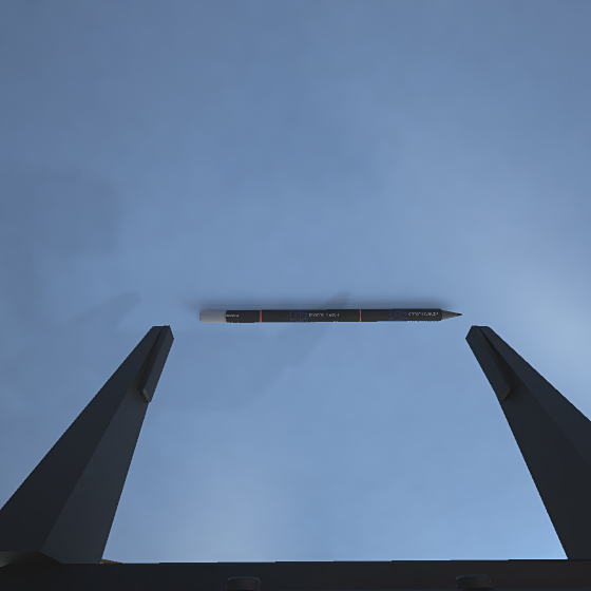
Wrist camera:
### Work out how far the spot at pixel (410, 444) is from the camera's viewpoint. I need it in cm. Format: JSON
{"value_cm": 28.7}

### What's the distance from my viewpoint to the pen at (325, 316) in cm? Format: JSON
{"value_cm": 18.4}

### Could you estimate how far the spot at pixel (180, 327) is from the camera in cm? Format: JSON
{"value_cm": 19.6}

### Depth reading at the spot at pixel (109, 3) in cm? Format: JSON
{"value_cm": 10.7}

### Find the distance between the spot at pixel (317, 110) and the camera. I need it in cm. Format: JSON
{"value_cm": 12.6}

### What distance is the spot at pixel (520, 21) from the camera at in cm? Format: JSON
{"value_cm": 11.1}

### How far away does the spot at pixel (271, 481) sit from the point where this was shot in cm? Format: JSON
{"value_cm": 32.8}

